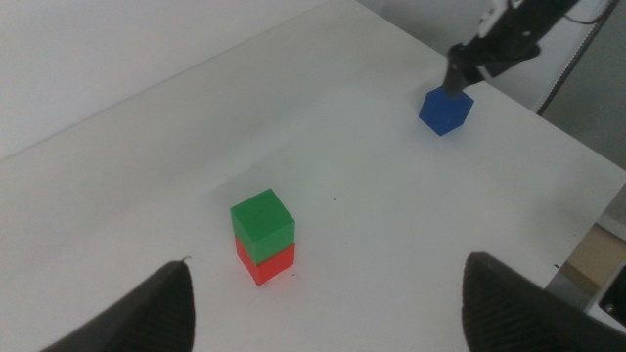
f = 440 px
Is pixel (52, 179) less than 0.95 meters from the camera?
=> yes
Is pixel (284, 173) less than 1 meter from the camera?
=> yes
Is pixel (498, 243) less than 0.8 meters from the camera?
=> yes
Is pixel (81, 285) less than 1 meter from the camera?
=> yes
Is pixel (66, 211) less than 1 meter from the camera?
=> yes
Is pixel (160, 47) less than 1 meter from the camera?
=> yes
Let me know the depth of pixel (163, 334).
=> That's 0.098 meters.
